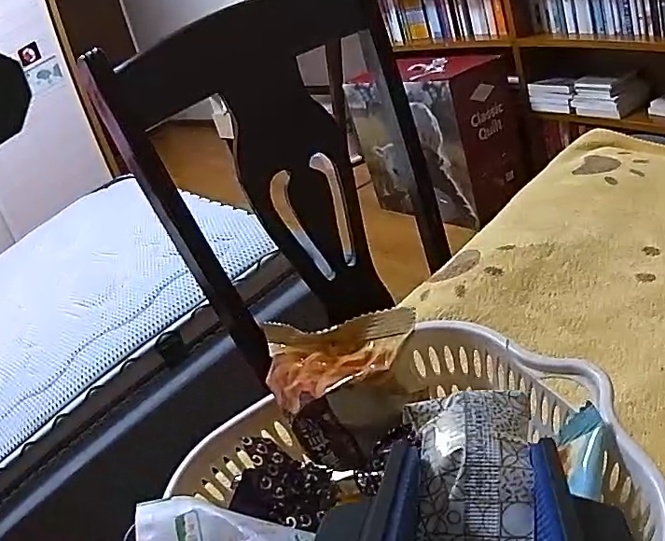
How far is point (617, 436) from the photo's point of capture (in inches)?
6.41

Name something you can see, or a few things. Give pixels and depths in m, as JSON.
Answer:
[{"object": "grey patterned snack packet", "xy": [478, 490], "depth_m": 0.108}]

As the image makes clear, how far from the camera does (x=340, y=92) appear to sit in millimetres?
2303

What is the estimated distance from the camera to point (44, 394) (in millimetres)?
1205

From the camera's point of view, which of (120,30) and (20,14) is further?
(120,30)

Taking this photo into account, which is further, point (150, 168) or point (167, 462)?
point (167, 462)

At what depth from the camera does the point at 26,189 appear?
348.1 cm

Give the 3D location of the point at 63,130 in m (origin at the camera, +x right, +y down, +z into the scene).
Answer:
(-1.870, -0.948, 3.536)

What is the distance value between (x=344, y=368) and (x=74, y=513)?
3.842 feet

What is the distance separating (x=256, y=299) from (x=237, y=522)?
119.4 cm

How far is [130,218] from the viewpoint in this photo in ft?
6.538

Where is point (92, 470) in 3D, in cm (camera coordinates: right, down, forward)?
(-53.9, 40.8, 111.5)

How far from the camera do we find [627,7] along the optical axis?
54.66 inches

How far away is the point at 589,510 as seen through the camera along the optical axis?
0.284ft

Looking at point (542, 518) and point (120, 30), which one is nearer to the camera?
point (542, 518)

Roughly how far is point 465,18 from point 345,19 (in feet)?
4.495

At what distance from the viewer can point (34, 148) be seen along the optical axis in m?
3.453

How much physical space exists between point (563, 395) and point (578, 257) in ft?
0.581
